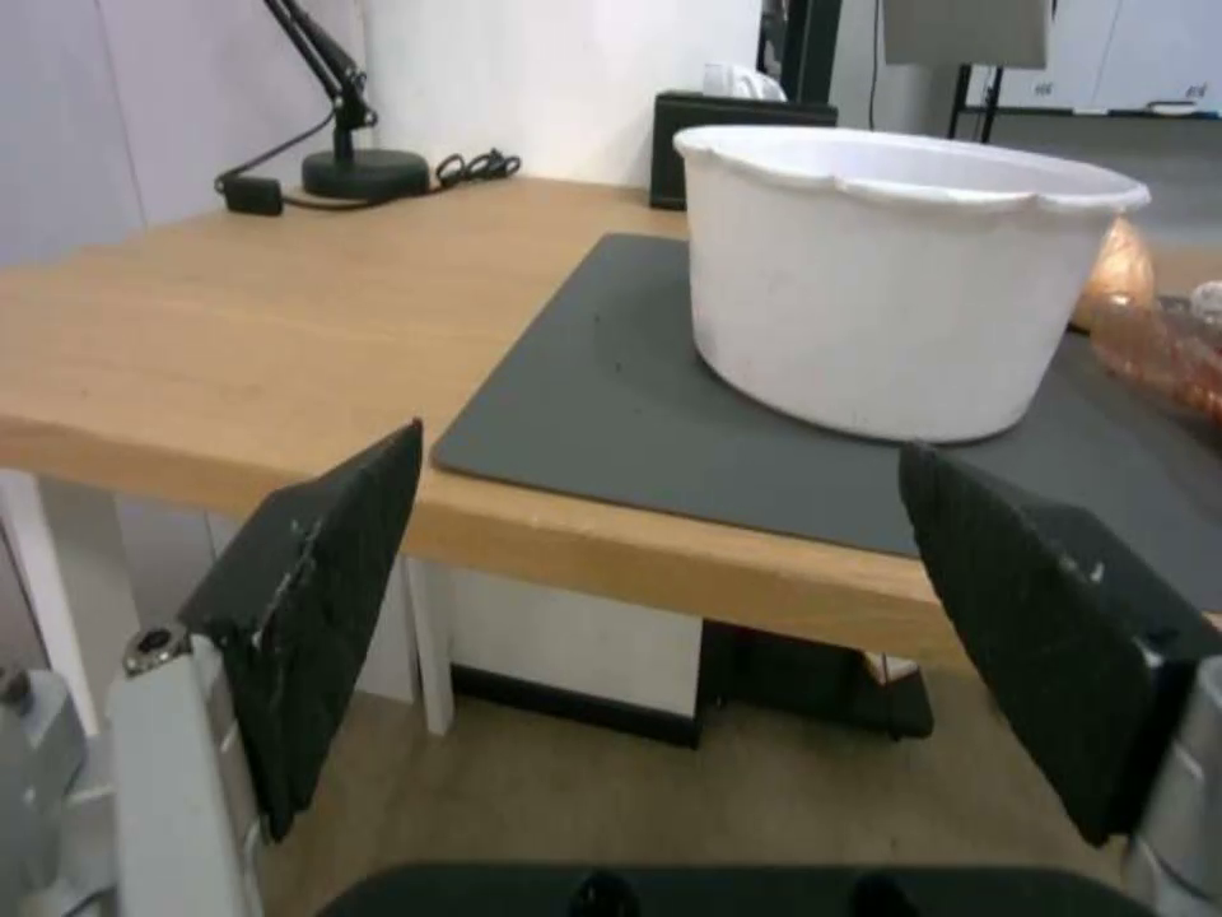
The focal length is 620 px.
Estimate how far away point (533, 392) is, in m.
0.344
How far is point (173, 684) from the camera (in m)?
0.072
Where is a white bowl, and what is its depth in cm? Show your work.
Location: (889, 282)
Opposite edges: (691, 266), (1074, 305)
Size in pixels = √((1074 − 691)² + (305 − 266)²) = 385 px
Physical size ≈ 18.0 cm
Distance from the camera = focal length × physical size / size in pixels = 620 × 18.0 / 385 = 29.0 cm
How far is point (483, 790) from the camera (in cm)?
109.7
